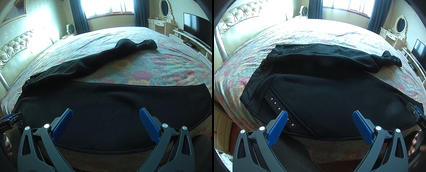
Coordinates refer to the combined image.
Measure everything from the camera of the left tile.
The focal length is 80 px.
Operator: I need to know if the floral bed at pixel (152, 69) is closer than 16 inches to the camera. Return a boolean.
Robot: true
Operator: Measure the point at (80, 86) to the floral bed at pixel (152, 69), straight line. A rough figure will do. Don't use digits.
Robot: ten inches
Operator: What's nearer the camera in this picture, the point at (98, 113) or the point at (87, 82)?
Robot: the point at (98, 113)
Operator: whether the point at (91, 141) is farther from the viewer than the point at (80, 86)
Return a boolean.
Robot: false
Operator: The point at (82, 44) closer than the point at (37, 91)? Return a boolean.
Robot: false
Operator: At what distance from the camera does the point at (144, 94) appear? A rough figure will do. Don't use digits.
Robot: seven inches
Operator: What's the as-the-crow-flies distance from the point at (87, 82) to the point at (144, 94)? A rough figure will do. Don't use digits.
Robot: seven inches
